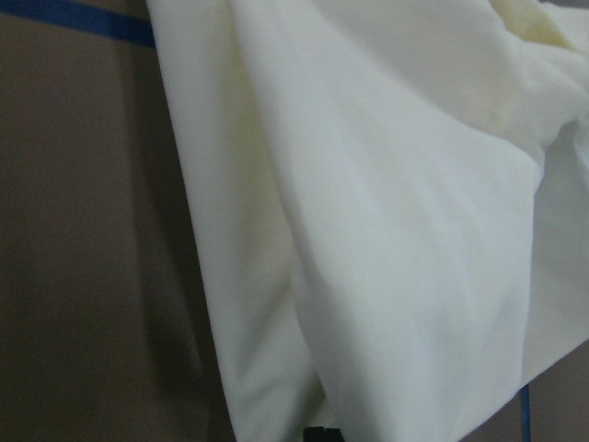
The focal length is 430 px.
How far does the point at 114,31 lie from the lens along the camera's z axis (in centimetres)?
14.9

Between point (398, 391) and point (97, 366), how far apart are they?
3.86 inches

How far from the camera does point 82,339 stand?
5.37 inches

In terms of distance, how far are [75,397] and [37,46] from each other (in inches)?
4.42

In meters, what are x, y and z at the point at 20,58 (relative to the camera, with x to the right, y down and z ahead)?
(-0.086, -0.052, 0.134)

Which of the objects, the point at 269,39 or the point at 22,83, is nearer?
the point at 22,83

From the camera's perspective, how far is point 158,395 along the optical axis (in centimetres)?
14.7

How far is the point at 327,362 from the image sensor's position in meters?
0.147

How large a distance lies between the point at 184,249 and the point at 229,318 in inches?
1.18

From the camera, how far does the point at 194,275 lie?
15.7 cm

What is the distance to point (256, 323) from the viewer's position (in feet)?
0.527

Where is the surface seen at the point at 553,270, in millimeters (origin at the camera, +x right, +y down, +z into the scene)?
(172, 31, 284)

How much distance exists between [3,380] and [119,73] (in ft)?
0.343

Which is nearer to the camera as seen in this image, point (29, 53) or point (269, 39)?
point (29, 53)

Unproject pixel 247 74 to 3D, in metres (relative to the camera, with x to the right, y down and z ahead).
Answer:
(-0.018, -0.057, 0.164)

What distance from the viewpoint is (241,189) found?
0.162 metres

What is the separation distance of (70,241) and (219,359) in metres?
0.064

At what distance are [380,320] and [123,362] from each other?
0.287ft

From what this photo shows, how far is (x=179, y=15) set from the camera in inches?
6.11

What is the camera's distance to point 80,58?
5.64 inches

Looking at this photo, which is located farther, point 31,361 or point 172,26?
point 172,26
